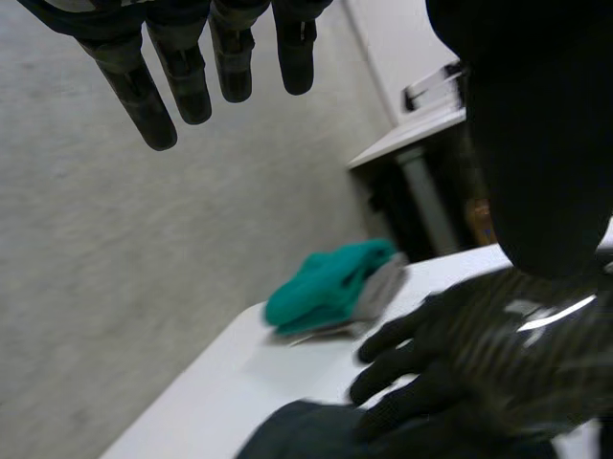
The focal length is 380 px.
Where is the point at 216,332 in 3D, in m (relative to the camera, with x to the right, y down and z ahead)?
(-0.211, 0.233, 0.875)

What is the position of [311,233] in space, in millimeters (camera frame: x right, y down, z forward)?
(15, 4, 1338)

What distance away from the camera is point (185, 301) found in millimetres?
826

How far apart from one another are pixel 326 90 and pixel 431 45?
2.878ft

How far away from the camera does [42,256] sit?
619 mm

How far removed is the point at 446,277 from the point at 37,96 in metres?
0.799

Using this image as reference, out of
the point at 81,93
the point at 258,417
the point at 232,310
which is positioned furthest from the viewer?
the point at 232,310

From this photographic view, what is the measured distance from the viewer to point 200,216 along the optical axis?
0.931m

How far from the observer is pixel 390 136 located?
6.996 ft

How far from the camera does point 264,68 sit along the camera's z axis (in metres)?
1.377

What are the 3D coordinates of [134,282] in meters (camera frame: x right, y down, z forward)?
(-0.342, 0.099, 0.741)

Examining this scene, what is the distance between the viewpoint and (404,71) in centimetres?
233.1

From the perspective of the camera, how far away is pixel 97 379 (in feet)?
2.086

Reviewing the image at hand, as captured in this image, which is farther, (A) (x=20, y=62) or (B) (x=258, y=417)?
(A) (x=20, y=62)

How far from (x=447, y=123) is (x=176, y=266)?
1.272m

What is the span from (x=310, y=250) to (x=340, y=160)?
576 millimetres

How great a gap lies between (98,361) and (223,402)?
0.243 m

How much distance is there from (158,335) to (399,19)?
2.262 metres

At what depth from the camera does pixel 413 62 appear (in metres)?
2.288

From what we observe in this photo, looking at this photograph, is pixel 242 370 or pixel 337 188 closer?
pixel 242 370

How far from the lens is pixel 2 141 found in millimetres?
616

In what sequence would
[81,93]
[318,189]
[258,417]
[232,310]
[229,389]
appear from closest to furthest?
[258,417], [229,389], [81,93], [232,310], [318,189]
